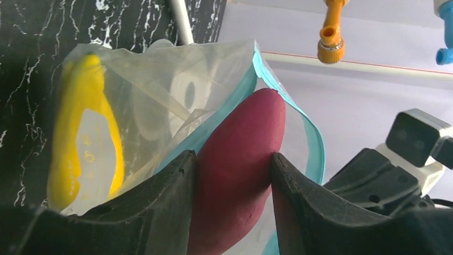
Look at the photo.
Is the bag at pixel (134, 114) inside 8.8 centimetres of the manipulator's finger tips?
No

